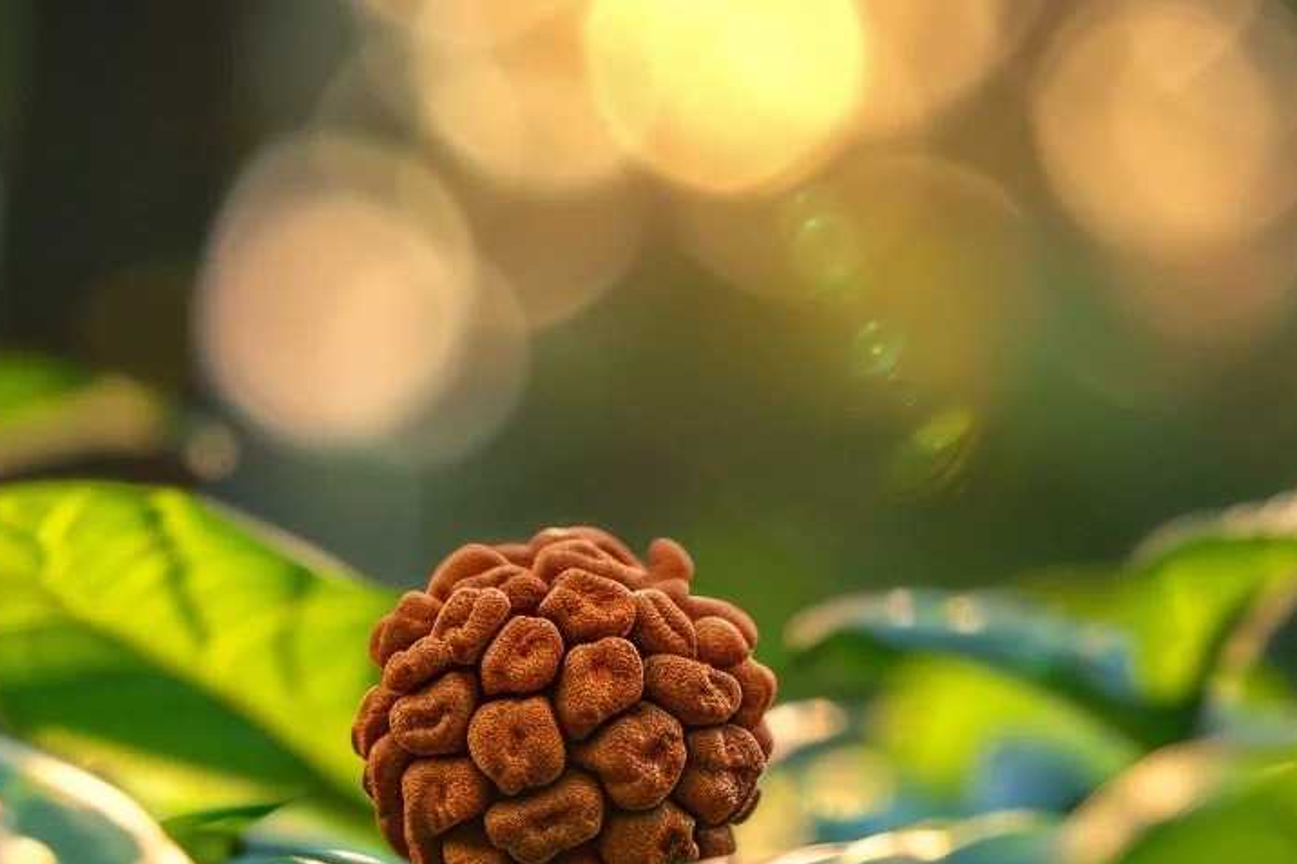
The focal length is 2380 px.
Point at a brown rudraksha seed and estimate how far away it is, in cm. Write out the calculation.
Pixel: (562, 718)
Edges: (368, 765), (770, 672)
Size in pixels = sqrt((770 - 368)^2 + (765 - 672)^2) = 413 px
Physical size ≈ 2.1 cm
Depth = focal length * physical size / size in pixels = 2380 * 2.1 / 413 = 12.1 cm
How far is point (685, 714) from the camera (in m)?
0.122
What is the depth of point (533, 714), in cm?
12.0
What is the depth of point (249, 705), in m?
0.133
